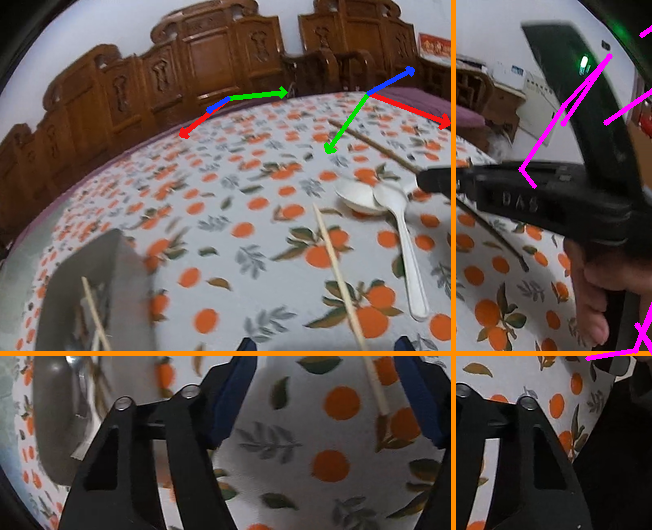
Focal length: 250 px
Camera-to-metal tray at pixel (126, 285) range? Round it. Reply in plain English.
The camera is 14cm from the metal tray at pixel (126, 285).
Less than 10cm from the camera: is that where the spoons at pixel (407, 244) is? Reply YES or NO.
NO
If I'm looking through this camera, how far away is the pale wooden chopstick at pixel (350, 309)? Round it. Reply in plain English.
17cm, roughly.
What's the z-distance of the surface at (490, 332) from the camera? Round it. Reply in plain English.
Its depth is about 16cm.
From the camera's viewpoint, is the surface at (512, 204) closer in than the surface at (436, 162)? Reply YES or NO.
YES
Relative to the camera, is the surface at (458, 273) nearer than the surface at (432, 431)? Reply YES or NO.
NO
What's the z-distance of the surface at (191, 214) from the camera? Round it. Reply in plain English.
Depth: 25cm.
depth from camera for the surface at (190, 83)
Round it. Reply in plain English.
About 76cm from the camera.
